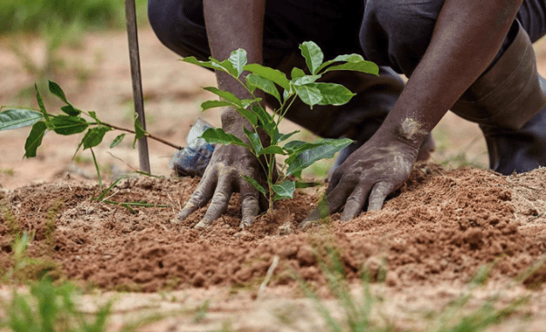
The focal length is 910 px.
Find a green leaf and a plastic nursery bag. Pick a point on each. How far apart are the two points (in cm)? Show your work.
Green leaf: pixel (315, 153), depth ≈ 127.2 cm
Plastic nursery bag: pixel (193, 152), depth ≈ 153.9 cm
Gap in the image plane ≈ 19.3 cm
Depth gap = 153.9 − 127.2 = 26.7 cm
Straight-line distance = √(gap in the image plane² + depth gap²) = √(19.3² + 26.7²) = 32.9 cm
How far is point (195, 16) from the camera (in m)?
1.619
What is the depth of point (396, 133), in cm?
135.1
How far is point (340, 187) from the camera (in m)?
1.330
